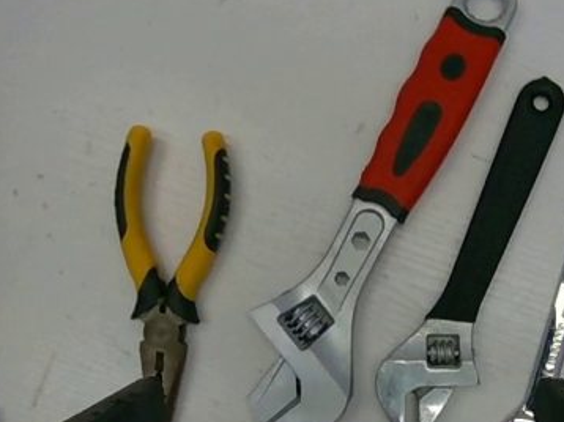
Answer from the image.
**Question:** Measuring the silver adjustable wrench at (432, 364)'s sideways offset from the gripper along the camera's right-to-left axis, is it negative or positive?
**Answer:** negative

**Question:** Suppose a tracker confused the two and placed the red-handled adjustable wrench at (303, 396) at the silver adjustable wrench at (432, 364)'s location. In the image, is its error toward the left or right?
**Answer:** right

